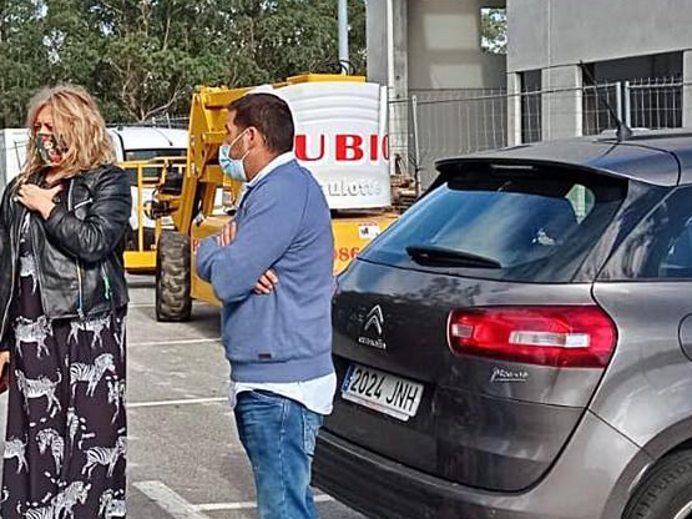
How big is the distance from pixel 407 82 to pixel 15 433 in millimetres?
19839

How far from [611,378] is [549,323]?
257 mm

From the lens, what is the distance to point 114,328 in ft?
16.8

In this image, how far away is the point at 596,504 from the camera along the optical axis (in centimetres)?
451

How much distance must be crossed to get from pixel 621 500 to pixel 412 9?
804 inches

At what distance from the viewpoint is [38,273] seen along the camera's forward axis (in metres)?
4.99

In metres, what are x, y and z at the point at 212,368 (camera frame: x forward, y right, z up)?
(11.05, -1.06, -0.86)

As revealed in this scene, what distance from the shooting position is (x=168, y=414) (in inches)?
356

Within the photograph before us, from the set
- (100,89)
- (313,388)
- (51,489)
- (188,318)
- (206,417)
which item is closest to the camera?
(313,388)

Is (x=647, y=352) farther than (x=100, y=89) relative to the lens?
No

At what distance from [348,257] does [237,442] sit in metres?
3.42

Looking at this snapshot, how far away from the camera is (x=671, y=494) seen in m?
4.59

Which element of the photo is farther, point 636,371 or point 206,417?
point 206,417

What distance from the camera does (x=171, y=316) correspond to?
13935 millimetres

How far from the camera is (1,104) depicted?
6823cm

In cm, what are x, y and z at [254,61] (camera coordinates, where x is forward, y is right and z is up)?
(6631, -431, 937)

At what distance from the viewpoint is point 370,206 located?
481 inches

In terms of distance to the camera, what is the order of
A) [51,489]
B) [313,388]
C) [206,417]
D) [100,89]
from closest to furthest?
[313,388] < [51,489] < [206,417] < [100,89]

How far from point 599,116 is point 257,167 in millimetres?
14383

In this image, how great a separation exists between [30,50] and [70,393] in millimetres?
64015

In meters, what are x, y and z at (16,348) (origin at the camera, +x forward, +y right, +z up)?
(5.05, -1.20, -0.33)

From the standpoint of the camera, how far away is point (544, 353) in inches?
178

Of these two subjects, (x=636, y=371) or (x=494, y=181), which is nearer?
(x=636, y=371)
